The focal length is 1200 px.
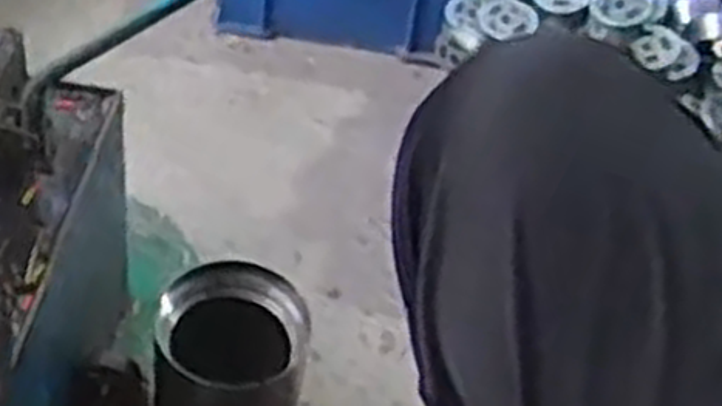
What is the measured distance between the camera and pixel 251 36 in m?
1.399

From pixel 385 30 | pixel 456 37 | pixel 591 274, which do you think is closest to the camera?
pixel 591 274

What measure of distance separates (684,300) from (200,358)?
0.485 meters

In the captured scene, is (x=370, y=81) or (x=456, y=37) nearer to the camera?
(x=456, y=37)

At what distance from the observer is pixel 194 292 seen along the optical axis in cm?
96.0

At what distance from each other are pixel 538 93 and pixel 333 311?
2.008 ft

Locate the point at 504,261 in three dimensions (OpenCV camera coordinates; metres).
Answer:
(0.066, 0.027, 0.573)

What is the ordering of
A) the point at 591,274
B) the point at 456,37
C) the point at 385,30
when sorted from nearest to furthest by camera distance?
the point at 591,274 < the point at 456,37 < the point at 385,30

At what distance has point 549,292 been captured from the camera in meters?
0.579

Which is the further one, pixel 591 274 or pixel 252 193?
pixel 252 193

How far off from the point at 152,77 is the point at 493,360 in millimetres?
849

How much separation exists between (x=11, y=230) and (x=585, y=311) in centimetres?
43.8

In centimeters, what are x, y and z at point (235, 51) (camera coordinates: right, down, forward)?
(-14.5, -17.6, 139.5)

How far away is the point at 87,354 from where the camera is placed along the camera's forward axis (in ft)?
3.061

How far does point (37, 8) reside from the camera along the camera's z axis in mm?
1429

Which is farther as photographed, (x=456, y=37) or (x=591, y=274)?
(x=456, y=37)

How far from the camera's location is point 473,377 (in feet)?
1.972

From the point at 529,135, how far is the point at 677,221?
0.255ft

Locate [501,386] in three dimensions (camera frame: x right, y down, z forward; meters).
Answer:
(0.066, 0.088, 0.586)

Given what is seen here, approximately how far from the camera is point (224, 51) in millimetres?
1396

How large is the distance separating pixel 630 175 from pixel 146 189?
2.469 ft

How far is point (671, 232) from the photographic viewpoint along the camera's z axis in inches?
22.54

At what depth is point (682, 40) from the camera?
1157 mm
